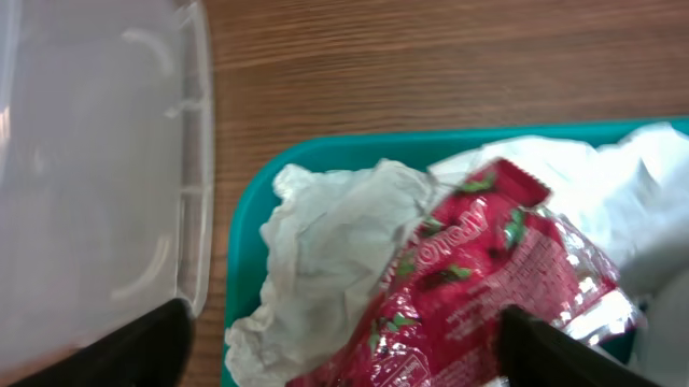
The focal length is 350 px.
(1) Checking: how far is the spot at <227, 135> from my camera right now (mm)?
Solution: I'd estimate 190 mm.
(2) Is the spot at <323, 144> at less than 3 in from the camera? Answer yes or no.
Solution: no
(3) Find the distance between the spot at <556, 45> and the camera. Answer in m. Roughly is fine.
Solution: About 0.17 m.
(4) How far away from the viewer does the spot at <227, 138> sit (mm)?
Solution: The camera is 190 mm from the spot at <227, 138>.
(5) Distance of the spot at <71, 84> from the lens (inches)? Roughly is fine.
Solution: I'd say 8 in.
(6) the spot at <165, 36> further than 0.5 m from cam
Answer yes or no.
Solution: no
